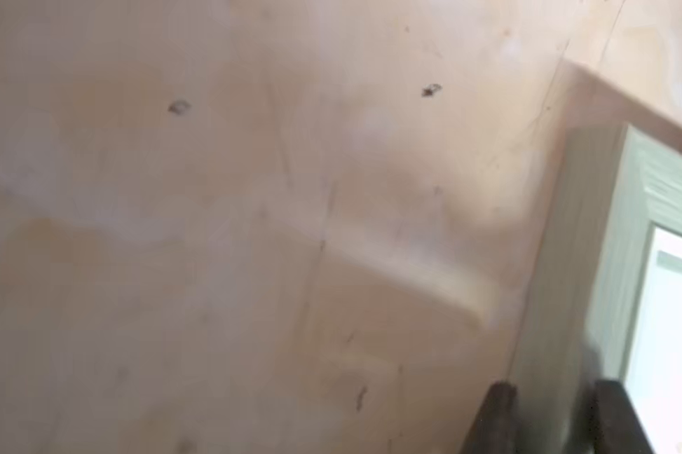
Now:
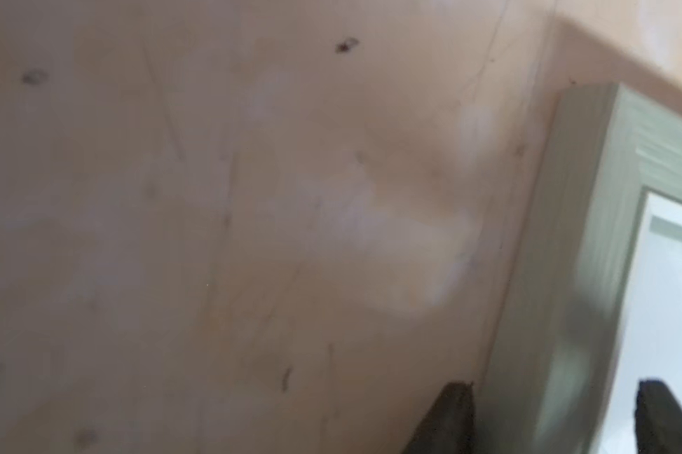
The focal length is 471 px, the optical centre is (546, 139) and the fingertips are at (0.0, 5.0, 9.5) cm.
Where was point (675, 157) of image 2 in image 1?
[679, 194]
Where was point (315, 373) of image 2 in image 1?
[386, 394]
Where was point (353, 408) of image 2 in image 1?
[414, 431]
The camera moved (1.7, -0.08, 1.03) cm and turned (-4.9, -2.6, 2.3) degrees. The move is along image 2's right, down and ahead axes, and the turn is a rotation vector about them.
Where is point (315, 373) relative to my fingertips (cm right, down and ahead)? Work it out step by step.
Same point in image 1: (386, 394)
Lens distortion: small
Corrected for the turn = (386, 394) rotated by (4.9, 2.6, -2.3) degrees = (424, 346)
Shift in x = 424 − 315 = 109 px
Pixels from centre = 424 − 546 = -122 px
Depth = (focal length × move right − pixels from centre × move ahead) ÷ shift = (471 × 1.7 − (-122) × 1.03) ÷ 109 = (800.7 − (-125.66)) ÷ 109 = 926.36 ÷ 109 = 8.5 cm
Right of the camera ≈ -4.2 cm
Down from the camera ≈ 4.0 cm
Offset = (right, down, depth) − fingertips = (-4.2, 4.0, 8.5) − (0.0, 5.0, 9.5) = (-4.2, -1.0, -1.0) cm
Is that point where the fingertips would close? maybe
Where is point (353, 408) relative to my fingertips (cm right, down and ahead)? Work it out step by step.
Same point in image 1: (414, 431)
Lens distortion: small
Corrected for the turn = (414, 431) rotated by (4.9, 2.6, -2.3) degrees = (453, 379)
Shift in x = 453 − 353 = 100 px
Pixels from centre = 453 − 546 = -93 px
Depth = (focal length × move right − pixels from centre × move ahead) ÷ shift = (471 × 1.7 − (-93) × 1.03) ÷ 100 = (800.7 − (-95.79)) ÷ 100 = 896.49 ÷ 100 = 9.0 cm
Right of the camera ≈ -3.7 cm
Down from the camera ≈ 4.8 cm
Offset = (right, down, depth) − fingertips = (-3.7, 4.8, 9.0) − (0.0, 5.0, 9.5) = (-3.7, -0.2, -0.5) cm
Is that point where the fingertips would close? maybe
